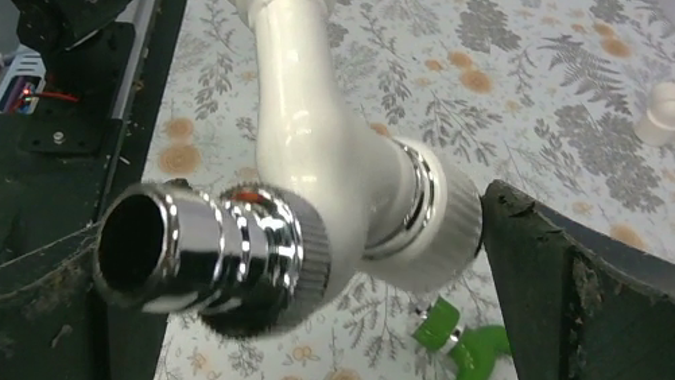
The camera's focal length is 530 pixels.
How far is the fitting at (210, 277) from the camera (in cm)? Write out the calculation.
True span: about 1.8 cm
Edges: (210, 326), (212, 198)
Apparent span = sqrt((212 - 210)^2 + (326 - 198)^2) = 128 px
Distance from the camera = focal length * true span / apparent span = 530 * 1.8 / 128 = 7.5 cm
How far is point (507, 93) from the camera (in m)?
0.628
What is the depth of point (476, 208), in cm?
13.4
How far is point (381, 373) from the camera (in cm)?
39.0
